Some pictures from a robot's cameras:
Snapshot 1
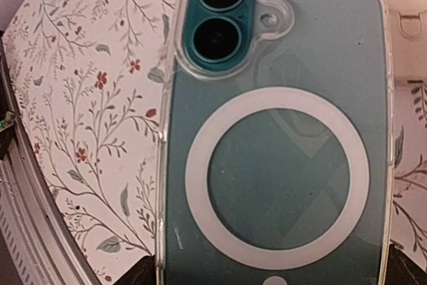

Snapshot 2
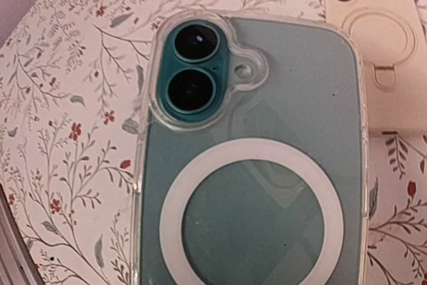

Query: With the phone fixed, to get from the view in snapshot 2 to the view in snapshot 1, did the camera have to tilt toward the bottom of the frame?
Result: Yes.
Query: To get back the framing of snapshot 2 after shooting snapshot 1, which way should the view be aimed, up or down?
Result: Up.
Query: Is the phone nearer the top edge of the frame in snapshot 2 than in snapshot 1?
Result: No.
